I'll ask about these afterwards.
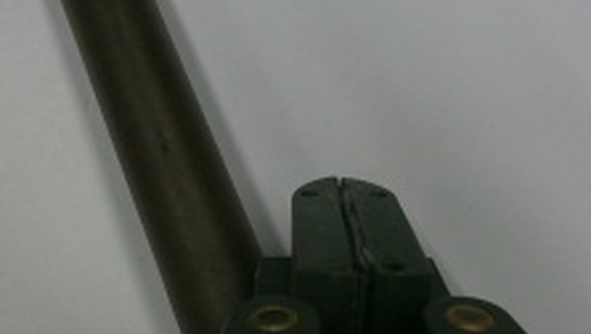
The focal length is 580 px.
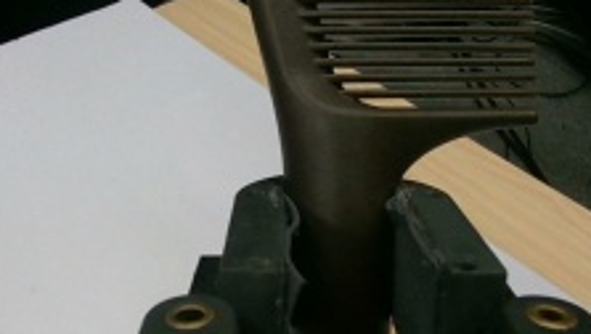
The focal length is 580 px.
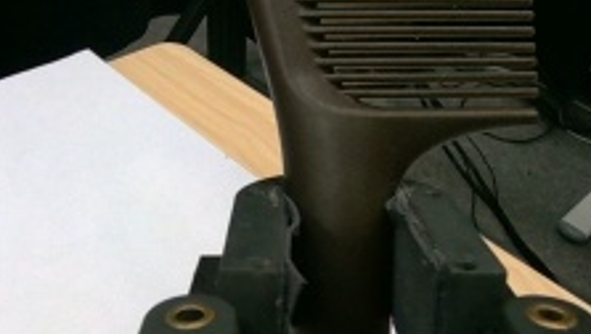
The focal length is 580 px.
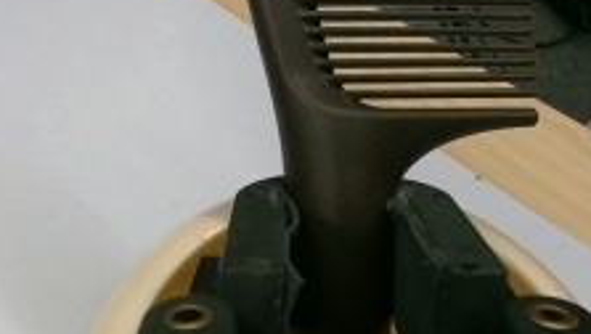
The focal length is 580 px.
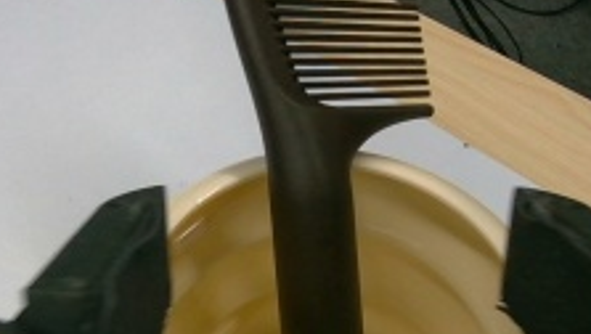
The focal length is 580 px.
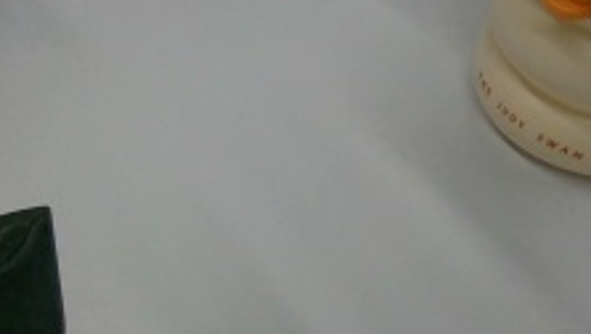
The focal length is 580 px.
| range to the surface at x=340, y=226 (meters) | 0.224 |
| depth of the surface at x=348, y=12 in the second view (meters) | 0.082 |
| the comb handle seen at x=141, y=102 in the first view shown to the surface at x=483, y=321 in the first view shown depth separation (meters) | 0.029 |
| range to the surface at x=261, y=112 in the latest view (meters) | 0.261 |
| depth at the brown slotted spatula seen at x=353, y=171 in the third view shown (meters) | 0.082 |
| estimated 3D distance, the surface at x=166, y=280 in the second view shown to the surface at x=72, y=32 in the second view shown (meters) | 0.286 |
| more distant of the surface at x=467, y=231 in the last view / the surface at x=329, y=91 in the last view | surface at x=329, y=91 in the last view |
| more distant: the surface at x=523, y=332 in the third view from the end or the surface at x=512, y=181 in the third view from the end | surface at x=512, y=181 in the third view from the end |
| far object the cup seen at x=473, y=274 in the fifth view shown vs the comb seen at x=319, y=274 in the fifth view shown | cup |
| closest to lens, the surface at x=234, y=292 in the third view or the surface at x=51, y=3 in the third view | surface at x=234, y=292 in the third view |
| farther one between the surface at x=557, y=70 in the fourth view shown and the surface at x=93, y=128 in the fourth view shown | surface at x=557, y=70 in the fourth view shown |
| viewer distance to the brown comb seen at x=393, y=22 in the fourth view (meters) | 0.083 |
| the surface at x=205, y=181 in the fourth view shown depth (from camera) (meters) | 0.248 |
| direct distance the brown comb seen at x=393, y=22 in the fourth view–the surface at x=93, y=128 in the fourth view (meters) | 0.210 |
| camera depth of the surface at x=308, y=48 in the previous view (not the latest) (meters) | 0.102 |
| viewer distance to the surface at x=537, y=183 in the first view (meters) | 0.126 |
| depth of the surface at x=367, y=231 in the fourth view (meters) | 0.086 |
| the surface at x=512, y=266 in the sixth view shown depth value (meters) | 0.209 |
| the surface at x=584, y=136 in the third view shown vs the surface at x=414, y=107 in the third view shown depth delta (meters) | 1.511 |
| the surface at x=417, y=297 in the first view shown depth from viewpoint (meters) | 0.074 |
